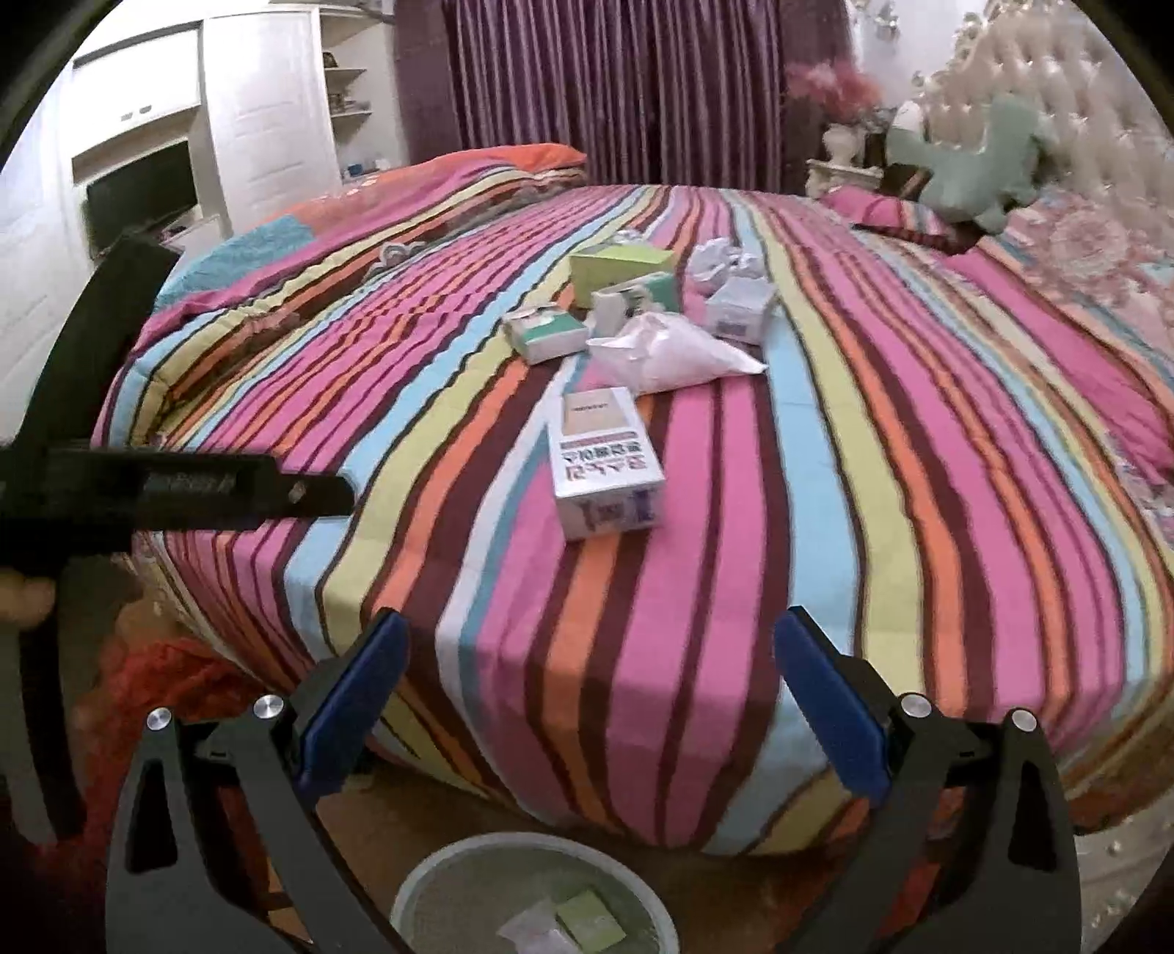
Carrying the white nightstand seen at (x=825, y=177) to the white carton seen at (x=609, y=478) means a horizontal move to the left in the frame.
Considering only the image's vertical axis, the way the white pouch seen at (x=658, y=352) lies from the white nightstand seen at (x=825, y=177) is down.
Considering only the image's vertical axis, the way the white carton seen at (x=609, y=478) lies from the white nightstand seen at (x=825, y=177) is down.
the white pouch seen at (x=658, y=352) is the destination; in depth from the camera, the white nightstand seen at (x=825, y=177) goes closer
